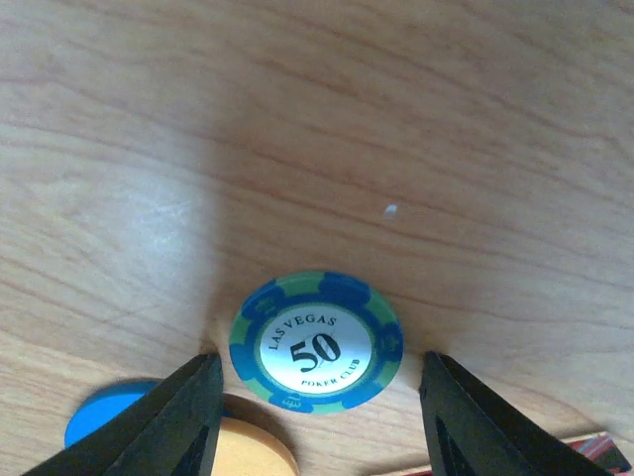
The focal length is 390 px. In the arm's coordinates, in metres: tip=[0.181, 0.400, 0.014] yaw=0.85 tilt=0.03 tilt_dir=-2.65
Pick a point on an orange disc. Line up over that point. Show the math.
Orange disc: pixel (253, 448)
Spot straight below the gripper: (321, 375)
Gap right in the picture ≈ -0.017 m
Gap up in the picture ≈ -0.017 m
Picture right, in the arm's axes = (cos(yaw), sin(yaw)) = (cos(0.85), sin(0.85)) = (0.660, 0.751)
Picture up, in the arm's axes = (-sin(yaw), cos(yaw)) = (-0.751, 0.660)
Move = gap right · picture right + gap up · picture up = -0.017 · (0.660, 0.751) + (-0.017) · (-0.751, 0.660) = (0.002, -0.024) m
Goal = tip + move = (0.181, 0.400) + (0.002, -0.024) = (0.183, 0.376) m
Distance to move = √(0.002² + (-0.024)²) = 0.024 m
Lined up before the move (within 0.02 m)? 0.024 ≥ 0.02, so no
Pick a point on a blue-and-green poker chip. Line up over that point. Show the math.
Blue-and-green poker chip: pixel (317, 342)
Spot straight below the gripper: (321, 375)
Gap right in the picture ≈ -0.001 m
Gap up in the picture ≈ 0.014 m
Picture right, in the arm's axes = (cos(yaw), sin(yaw)) = (cos(0.85), sin(0.85)) = (0.660, 0.751)
Picture up, in the arm's axes = (-sin(yaw), cos(yaw)) = (-0.751, 0.660)
Move = gap right · picture right + gap up · picture up = -0.001 · (0.660, 0.751) + 0.014 · (-0.751, 0.660) = (-0.011, 0.008) m
Goal = tip + move = (0.181, 0.400) + (-0.011, 0.008) = (0.170, 0.408) m
Distance to move = √((-0.011)² + 0.008²) = 0.014 m
Lined up before the move (within 0.02 m)? 0.014 < 0.02, so yes
